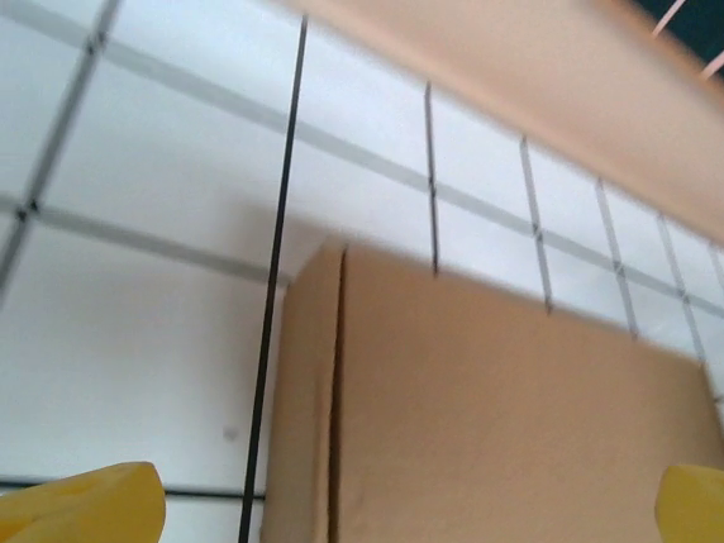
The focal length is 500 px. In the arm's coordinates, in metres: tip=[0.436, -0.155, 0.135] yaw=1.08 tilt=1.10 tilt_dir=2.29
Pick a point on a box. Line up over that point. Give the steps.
Box: pixel (505, 444)
Spot straight below the gripper: (216, 540)
Gap right in the picture ≈ 0.099 m
Gap up in the picture ≈ 0.038 m
Picture right, in the arm's axes = (cos(yaw), sin(yaw)) = (cos(1.08), sin(1.08)) = (0.471, 0.882)
Picture up, in the arm's axes = (-sin(yaw), cos(yaw)) = (-0.882, 0.471)
Move = gap right × picture right + gap up × picture up = 0.099 × (0.471, 0.882) + 0.038 × (-0.882, 0.471) = (0.013, 0.105) m
Goal = tip + move = (0.436, -0.155) + (0.013, 0.105) = (0.449, -0.050) m
Distance to move = √(0.013² + 0.105²) = 0.106 m
Lined up before the move (within 0.02 m)? 0.106 ≥ 0.02, so no
